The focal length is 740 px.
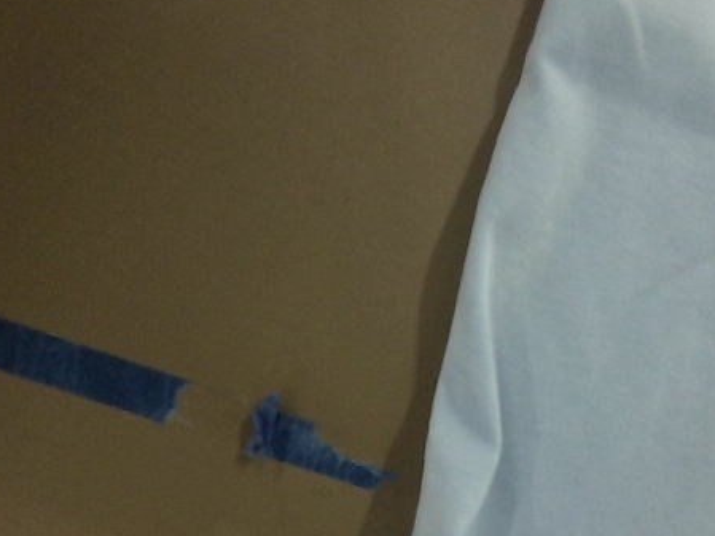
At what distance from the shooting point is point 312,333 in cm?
16.2

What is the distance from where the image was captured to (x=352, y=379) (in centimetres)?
16.3

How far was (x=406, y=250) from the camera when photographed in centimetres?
16.4

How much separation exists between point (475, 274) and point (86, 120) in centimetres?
8.8

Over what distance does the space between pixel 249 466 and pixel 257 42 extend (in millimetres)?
91

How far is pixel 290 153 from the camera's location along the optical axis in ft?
0.532

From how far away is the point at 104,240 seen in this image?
159mm

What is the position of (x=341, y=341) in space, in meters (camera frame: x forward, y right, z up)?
(0.163, -0.003, -0.016)

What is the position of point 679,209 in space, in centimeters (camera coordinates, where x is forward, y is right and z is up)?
(16.9, 7.5, 1.4)

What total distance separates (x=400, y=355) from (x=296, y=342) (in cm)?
2.3

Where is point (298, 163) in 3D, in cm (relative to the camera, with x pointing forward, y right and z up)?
(16.2, -1.2, 2.2)

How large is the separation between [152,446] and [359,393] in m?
0.045

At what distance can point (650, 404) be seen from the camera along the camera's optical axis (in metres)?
0.168

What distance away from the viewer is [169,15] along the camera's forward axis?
160 mm

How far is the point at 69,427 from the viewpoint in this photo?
0.158m

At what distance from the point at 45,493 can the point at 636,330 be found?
0.134 m

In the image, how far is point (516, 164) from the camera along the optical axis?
0.166 metres

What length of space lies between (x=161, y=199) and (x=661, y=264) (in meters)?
0.113
